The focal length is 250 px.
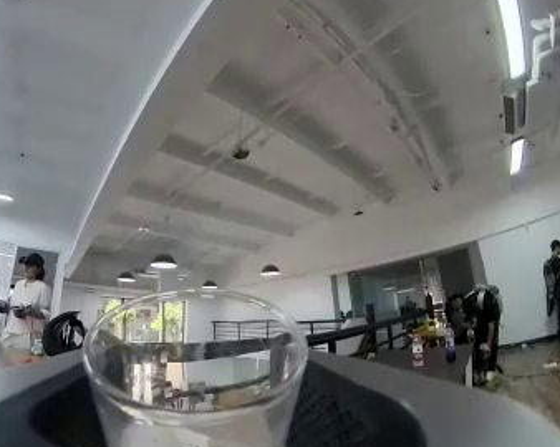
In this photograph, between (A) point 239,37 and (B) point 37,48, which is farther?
(B) point 37,48

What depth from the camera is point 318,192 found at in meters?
5.52

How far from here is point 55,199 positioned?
3.71 meters

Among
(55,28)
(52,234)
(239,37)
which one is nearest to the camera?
(239,37)

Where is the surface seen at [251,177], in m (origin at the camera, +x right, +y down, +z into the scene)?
(-0.500, -0.823, 4.510)

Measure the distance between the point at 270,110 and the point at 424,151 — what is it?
8.664 ft

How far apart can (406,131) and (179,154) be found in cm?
325.0

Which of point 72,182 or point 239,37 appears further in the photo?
point 72,182

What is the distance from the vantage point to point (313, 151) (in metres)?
3.76

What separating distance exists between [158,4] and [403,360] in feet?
11.44

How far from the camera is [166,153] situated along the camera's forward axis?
3.34m

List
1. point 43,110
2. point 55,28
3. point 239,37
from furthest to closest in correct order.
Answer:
point 43,110 → point 55,28 → point 239,37

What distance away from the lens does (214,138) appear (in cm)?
347.8

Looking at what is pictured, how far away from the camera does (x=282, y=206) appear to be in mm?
5831

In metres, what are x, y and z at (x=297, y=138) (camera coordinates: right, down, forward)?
(0.269, -1.169, 3.477)

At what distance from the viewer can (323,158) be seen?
12.936 ft

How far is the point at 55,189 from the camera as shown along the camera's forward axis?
145.85 inches

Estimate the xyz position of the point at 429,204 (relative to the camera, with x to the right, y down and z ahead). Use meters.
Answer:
(3.182, -0.392, 5.293)

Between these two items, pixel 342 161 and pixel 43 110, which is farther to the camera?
pixel 342 161

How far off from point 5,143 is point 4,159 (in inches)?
22.71

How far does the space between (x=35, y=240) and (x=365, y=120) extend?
615.0 centimetres

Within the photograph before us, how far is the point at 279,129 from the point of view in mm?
3203

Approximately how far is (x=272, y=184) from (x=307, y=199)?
1094mm
